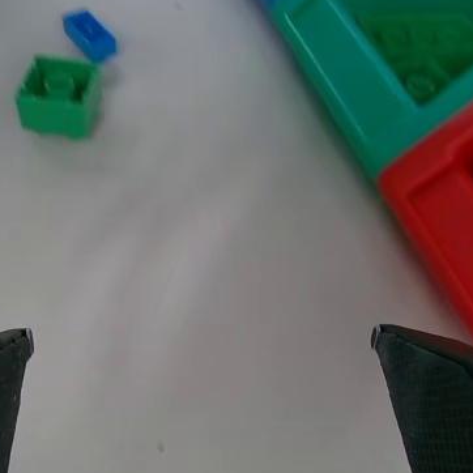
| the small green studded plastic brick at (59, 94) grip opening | 1.4 inches |
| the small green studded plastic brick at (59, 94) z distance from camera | 9.3 inches |
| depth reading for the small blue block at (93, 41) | 10.5 inches |
